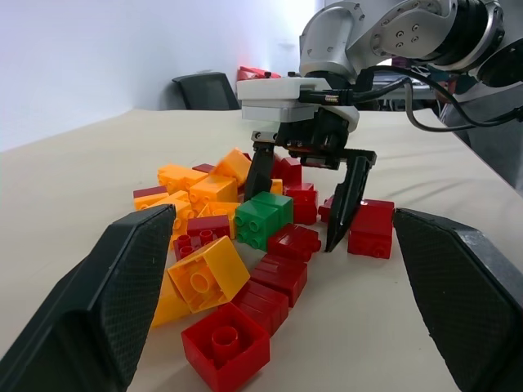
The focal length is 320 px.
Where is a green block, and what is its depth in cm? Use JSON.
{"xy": [257, 220], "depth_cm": 24.8}
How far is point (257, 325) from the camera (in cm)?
15.9
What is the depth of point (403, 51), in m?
0.255
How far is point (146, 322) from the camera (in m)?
0.078
